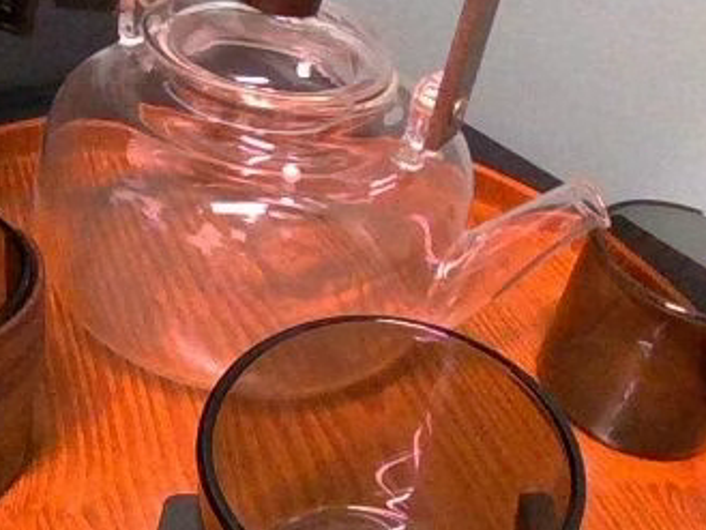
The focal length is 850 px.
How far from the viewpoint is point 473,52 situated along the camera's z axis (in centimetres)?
21.0

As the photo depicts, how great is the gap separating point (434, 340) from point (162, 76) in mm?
97

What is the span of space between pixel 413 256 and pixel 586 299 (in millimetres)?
63

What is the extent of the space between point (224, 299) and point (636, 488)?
14.2 centimetres

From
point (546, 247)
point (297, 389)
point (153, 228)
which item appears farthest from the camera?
point (546, 247)

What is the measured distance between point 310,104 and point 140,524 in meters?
0.12

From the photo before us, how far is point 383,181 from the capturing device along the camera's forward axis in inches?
8.78

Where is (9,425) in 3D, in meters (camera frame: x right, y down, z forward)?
(-0.081, 0.038, 0.198)

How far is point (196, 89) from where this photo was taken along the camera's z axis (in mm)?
208

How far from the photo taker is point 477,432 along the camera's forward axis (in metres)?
0.18

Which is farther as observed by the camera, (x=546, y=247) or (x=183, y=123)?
(x=546, y=247)

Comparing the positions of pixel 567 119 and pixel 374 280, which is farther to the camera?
pixel 567 119

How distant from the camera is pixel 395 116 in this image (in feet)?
0.75

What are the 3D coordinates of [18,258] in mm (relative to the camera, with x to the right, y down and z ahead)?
(-83, -2, 207)

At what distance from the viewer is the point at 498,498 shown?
18.0 centimetres

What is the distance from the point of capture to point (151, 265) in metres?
0.21

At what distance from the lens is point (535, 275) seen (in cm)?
34.3
